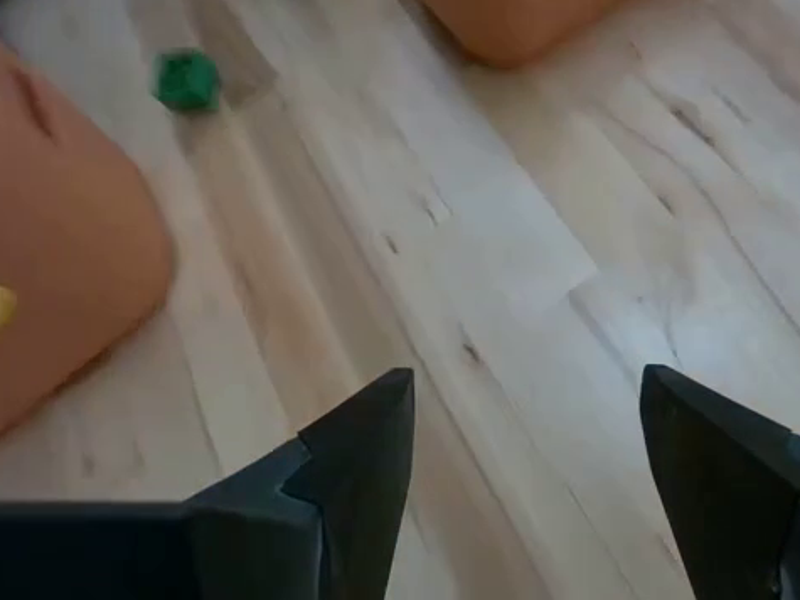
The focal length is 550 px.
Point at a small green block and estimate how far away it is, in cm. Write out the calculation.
Location: (184, 78)
Edge pixels: (154, 80), (219, 80)
Apparent size = 219 − 154 = 65 px
Actual size ≈ 4.2 cm
Depth = focal length × actual size ÷ apparent size = 550 × 4.2 ÷ 65 = 35.5 cm
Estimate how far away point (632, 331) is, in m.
0.249
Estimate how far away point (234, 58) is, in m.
0.378
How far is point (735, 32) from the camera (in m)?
0.281
